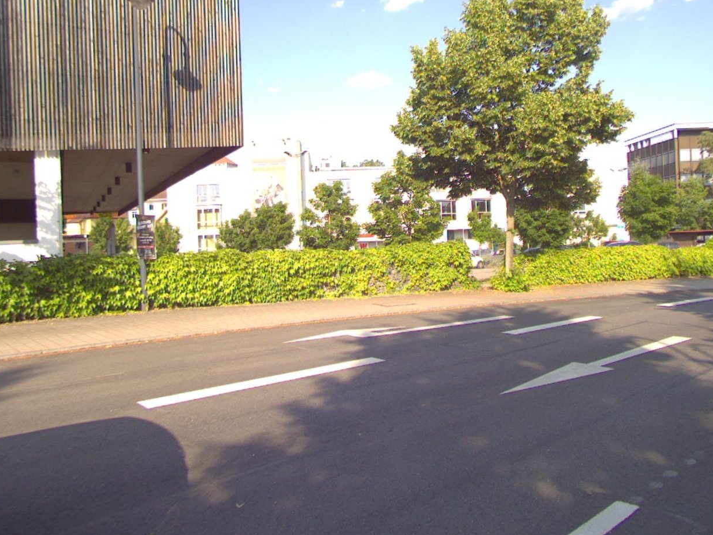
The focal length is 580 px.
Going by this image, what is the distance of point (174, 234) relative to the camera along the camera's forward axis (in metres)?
66.7

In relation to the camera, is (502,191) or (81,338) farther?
(502,191)

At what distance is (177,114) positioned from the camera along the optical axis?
12466 millimetres

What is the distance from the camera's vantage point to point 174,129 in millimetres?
12419

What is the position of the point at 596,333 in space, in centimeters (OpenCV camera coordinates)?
(367, 96, 919)

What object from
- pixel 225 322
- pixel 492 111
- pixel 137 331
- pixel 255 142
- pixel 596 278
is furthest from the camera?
pixel 255 142

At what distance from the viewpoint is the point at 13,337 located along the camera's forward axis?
814cm

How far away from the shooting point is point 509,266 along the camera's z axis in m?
16.1

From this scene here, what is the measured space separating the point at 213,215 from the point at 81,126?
6851cm

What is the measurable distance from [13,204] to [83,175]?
133 inches

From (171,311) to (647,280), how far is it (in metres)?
15.1

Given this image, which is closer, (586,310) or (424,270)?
(586,310)

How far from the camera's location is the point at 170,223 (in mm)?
67024

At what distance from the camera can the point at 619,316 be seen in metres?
11.2

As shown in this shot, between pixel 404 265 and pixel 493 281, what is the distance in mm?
3356

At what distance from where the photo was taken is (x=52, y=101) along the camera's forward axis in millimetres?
11317

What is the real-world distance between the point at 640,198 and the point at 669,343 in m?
28.8

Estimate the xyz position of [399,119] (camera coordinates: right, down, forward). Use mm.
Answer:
(1249, -4174, 16842)

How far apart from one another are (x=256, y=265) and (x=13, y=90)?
5.98 meters

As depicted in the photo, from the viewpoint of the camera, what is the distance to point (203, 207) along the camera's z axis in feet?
257

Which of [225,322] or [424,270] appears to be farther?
[424,270]

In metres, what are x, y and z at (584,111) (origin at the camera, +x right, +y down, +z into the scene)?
(5.62, -3.73, 14.46)

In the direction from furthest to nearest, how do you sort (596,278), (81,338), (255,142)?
(255,142) → (596,278) → (81,338)
